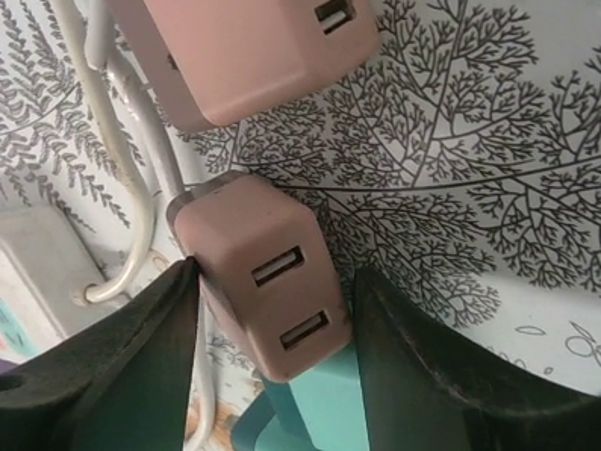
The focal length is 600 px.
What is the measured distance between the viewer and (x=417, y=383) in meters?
0.080

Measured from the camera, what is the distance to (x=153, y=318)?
103 millimetres

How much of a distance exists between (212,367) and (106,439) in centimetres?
18.0

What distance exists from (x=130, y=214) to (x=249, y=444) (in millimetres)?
92

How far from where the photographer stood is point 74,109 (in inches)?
8.03

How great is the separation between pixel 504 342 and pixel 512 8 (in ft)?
0.266

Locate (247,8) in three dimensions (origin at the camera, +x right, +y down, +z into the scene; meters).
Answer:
(-0.009, -0.039, 0.104)

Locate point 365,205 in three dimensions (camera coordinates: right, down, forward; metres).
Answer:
(0.016, -0.005, 0.150)

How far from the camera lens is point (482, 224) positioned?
13.3 cm

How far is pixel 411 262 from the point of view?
151mm

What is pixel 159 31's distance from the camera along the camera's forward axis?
0.117 metres

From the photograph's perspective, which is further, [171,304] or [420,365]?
[171,304]

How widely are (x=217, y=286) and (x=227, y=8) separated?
0.064 meters

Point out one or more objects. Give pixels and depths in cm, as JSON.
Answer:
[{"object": "pink plug", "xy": [267, 285], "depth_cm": 13.7}]

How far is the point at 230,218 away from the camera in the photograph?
0.465ft

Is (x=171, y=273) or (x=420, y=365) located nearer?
(x=420, y=365)

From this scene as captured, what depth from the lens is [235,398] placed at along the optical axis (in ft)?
0.829

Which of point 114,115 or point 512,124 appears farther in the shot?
point 114,115
